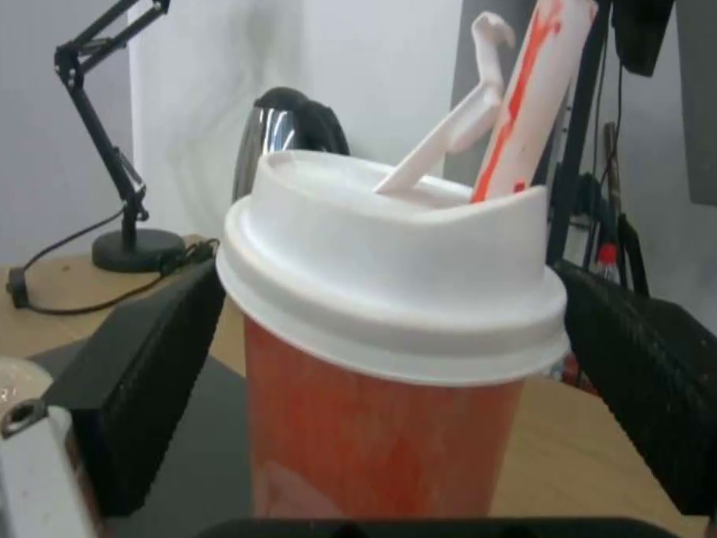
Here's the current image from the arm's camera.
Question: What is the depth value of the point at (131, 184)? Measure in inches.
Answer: The distance from the camera to the point at (131, 184) is 25.5in.

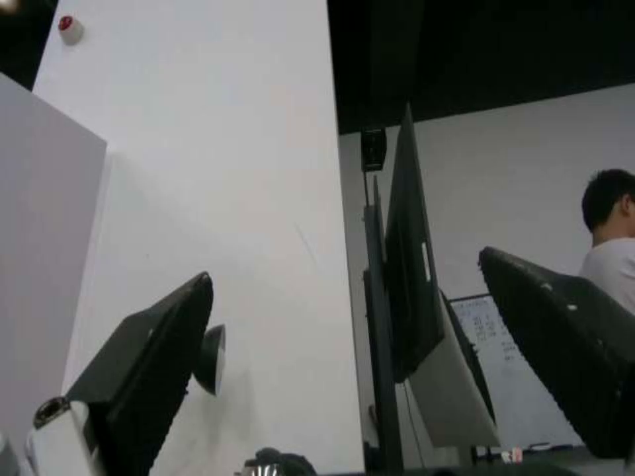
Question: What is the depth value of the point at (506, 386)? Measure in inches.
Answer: The distance from the camera to the point at (506, 386) is 95.1in.

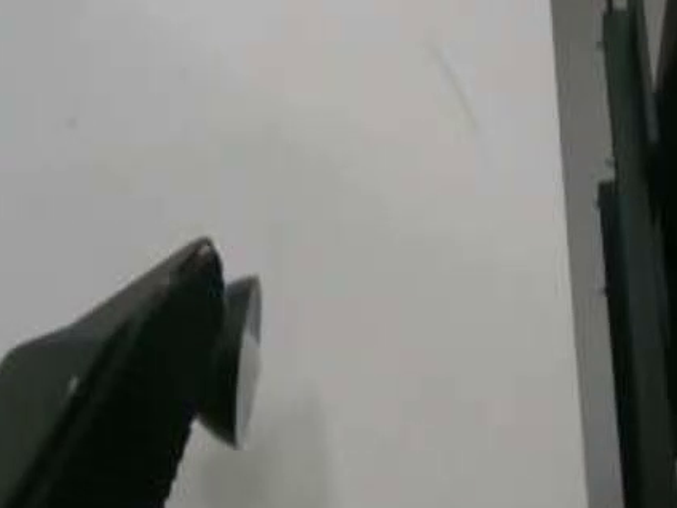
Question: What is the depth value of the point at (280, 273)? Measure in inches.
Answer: The distance from the camera to the point at (280, 273) is 35.1in.

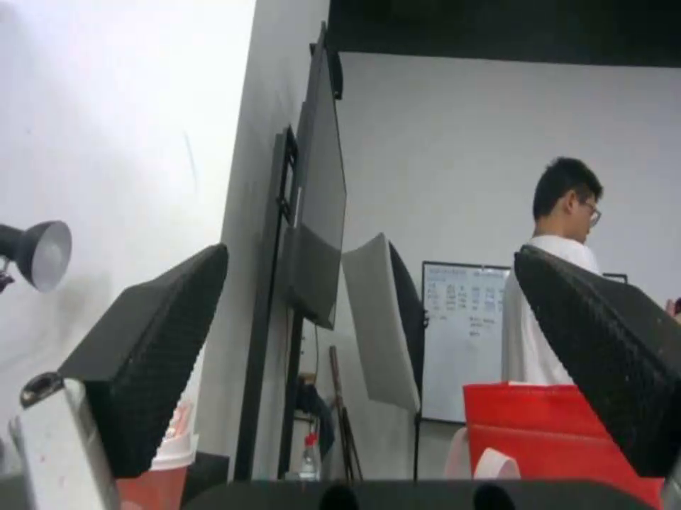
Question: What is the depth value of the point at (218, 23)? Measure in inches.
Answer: The distance from the camera to the point at (218, 23) is 37.7in.

